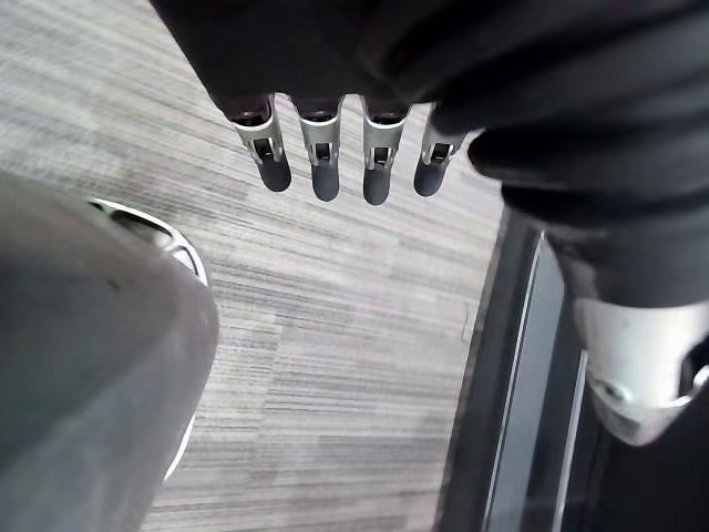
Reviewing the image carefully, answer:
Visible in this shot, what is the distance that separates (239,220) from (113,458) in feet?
1.457

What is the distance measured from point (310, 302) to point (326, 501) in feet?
1.309

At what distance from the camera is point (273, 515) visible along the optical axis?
62.2 centimetres

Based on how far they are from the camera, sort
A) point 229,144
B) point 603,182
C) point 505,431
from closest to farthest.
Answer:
1. point 603,182
2. point 229,144
3. point 505,431

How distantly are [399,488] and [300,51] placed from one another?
850 millimetres

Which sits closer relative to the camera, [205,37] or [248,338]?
[205,37]

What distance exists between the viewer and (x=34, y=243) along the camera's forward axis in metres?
0.172

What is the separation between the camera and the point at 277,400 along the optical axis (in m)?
0.613

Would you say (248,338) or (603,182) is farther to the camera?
(248,338)

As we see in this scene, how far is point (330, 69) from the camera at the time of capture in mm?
75

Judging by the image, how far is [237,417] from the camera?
0.584 m

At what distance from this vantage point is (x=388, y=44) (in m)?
0.062

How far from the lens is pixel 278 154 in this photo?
13.8cm

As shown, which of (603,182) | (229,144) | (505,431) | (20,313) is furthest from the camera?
(505,431)

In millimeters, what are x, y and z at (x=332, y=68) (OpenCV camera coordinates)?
(-7, -45, 74)

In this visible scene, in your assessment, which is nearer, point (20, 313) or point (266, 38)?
point (266, 38)

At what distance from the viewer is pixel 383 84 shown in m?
0.078

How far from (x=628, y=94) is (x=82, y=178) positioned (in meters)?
0.616

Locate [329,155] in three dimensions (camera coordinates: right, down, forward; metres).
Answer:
(-0.016, -0.053, 0.150)

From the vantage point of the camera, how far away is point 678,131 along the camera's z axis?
0.174 feet

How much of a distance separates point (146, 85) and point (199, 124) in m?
0.083

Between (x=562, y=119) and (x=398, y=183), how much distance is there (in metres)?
0.666

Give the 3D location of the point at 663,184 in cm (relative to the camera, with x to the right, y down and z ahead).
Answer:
(5.2, -1.6, 5.9)
